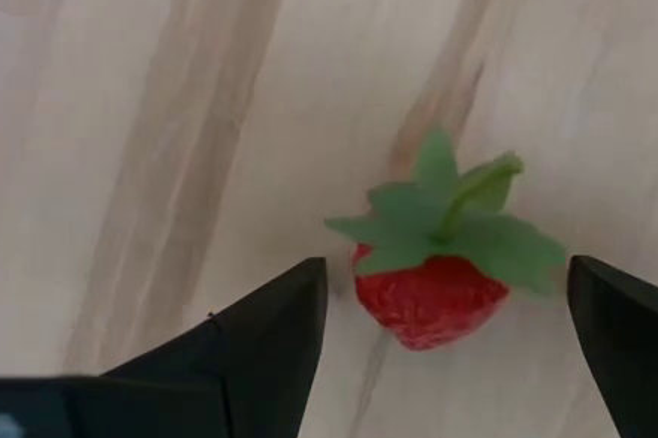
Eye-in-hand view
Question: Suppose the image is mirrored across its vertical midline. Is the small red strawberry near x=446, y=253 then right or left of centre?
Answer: Left

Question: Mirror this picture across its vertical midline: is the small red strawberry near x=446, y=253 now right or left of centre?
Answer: Left

